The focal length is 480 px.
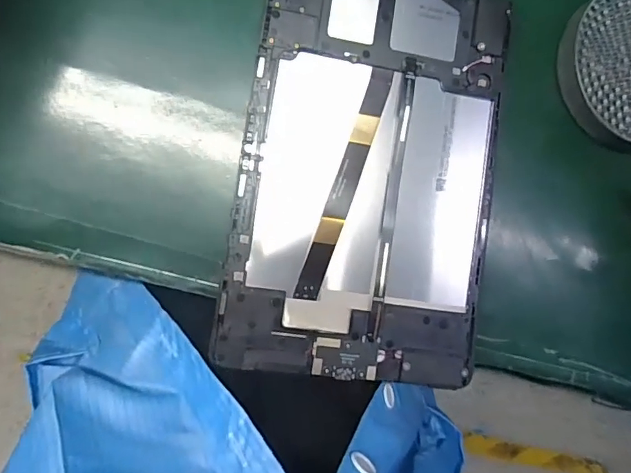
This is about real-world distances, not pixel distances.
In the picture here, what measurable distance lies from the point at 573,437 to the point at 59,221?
1353mm

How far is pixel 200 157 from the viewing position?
294 millimetres

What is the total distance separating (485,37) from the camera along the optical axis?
275 millimetres

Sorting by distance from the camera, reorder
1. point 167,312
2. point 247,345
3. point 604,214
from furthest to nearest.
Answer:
point 167,312 > point 604,214 > point 247,345

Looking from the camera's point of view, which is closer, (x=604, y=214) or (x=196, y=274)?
(x=196, y=274)

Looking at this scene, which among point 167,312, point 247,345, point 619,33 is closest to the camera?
point 247,345

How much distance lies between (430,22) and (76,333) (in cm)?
41.0

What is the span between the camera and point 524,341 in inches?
12.46

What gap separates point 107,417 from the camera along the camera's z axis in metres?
0.34

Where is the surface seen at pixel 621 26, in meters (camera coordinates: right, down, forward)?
(0.210, -0.145, 0.304)

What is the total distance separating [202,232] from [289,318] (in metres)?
0.08

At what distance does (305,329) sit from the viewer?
27.3cm

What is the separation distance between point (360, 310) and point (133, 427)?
0.585ft

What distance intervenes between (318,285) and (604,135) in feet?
0.71

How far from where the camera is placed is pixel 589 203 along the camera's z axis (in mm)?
338

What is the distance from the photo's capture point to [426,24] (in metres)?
0.28

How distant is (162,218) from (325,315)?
0.11 m

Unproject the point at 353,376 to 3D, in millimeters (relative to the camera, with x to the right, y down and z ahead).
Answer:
(22, 78, 275)

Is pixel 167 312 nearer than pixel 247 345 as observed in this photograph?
No

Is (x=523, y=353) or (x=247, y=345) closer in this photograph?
(x=247, y=345)

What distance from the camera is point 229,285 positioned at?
0.27 meters

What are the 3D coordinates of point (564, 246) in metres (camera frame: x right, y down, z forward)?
(0.181, 0.006, 0.338)

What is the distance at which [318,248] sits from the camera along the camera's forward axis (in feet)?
0.90
